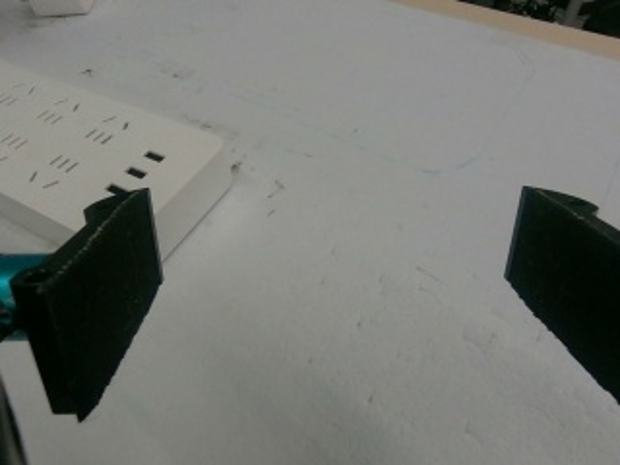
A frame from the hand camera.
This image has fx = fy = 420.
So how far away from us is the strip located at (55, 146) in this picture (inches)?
9.0
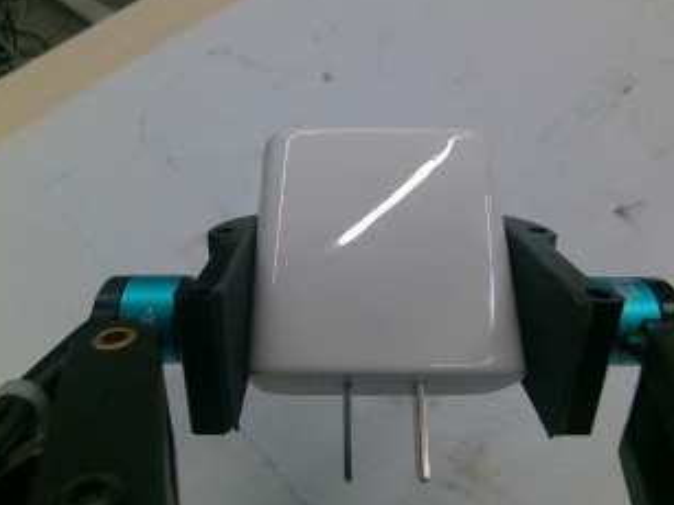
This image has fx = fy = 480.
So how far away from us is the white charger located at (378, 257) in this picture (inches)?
3.7
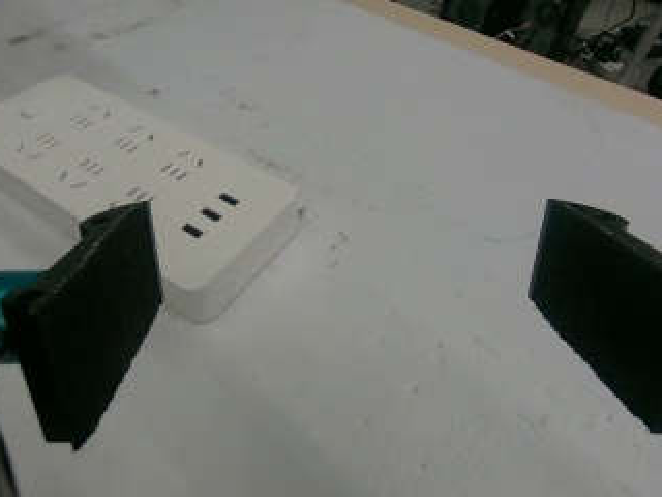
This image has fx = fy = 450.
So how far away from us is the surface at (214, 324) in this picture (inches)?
8.9
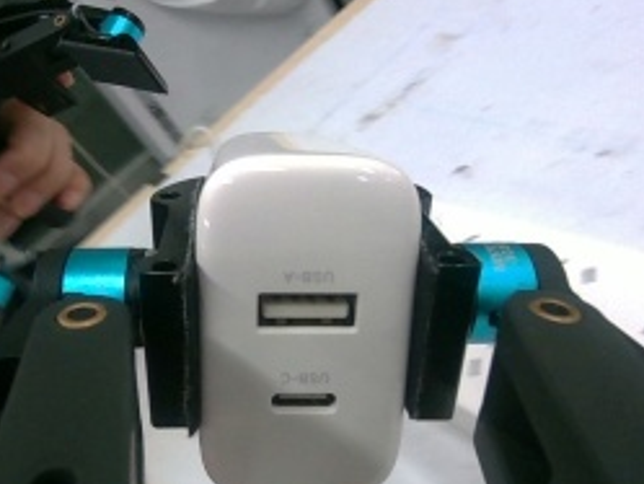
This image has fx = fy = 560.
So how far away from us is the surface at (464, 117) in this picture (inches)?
15.2
